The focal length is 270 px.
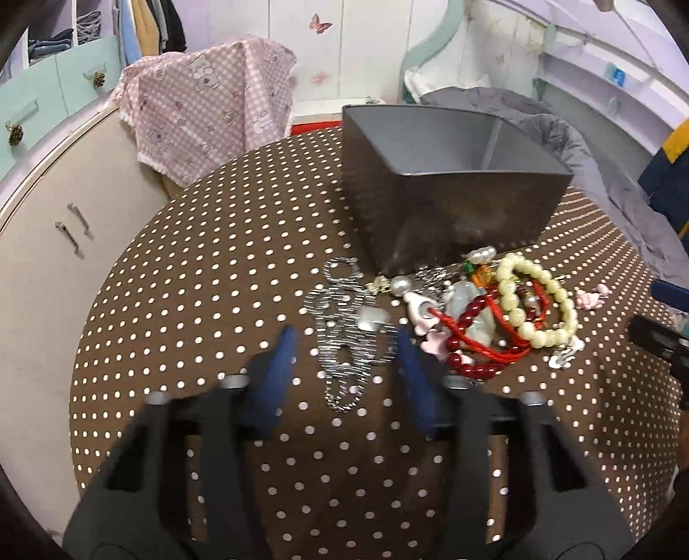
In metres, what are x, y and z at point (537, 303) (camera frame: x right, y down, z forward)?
(0.122, 0.023, 0.137)

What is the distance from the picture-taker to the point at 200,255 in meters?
0.156

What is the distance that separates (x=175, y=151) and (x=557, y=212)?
3.371 ft

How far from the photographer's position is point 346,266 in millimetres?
153

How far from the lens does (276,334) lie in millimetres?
125

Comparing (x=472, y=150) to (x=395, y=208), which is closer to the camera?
(x=395, y=208)

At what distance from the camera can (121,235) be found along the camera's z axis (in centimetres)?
59.1

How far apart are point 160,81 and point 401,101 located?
1.306 meters

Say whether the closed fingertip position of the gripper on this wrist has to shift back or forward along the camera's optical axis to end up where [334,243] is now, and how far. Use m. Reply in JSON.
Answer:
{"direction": "forward", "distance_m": 0.034}

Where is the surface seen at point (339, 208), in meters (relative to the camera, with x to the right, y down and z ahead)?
(-0.005, -0.042, 0.187)

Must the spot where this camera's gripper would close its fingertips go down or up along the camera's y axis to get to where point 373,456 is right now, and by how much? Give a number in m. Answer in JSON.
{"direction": "down", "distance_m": 0.044}

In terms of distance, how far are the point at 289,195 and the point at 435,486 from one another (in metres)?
0.205

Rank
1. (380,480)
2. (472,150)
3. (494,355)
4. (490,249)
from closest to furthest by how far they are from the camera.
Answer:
(380,480) → (494,355) → (490,249) → (472,150)

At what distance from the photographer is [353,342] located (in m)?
0.124

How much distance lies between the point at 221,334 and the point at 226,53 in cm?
84.1

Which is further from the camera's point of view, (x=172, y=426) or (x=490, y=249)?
(x=490, y=249)

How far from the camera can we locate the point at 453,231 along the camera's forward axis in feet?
0.430

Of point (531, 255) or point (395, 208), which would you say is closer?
point (395, 208)

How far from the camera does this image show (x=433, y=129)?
0.177 m

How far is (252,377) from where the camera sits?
80 mm

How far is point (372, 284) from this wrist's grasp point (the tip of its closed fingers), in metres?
0.032

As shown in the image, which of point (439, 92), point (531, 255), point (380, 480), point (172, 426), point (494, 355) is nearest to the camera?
point (172, 426)

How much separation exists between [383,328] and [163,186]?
3.600 ft

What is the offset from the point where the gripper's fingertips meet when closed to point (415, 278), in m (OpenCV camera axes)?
(0.039, -0.028, 0.016)

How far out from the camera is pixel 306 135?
269 mm

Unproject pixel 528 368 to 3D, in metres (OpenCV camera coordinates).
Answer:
(0.098, 0.055, 0.111)

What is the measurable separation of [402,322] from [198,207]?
0.573 feet
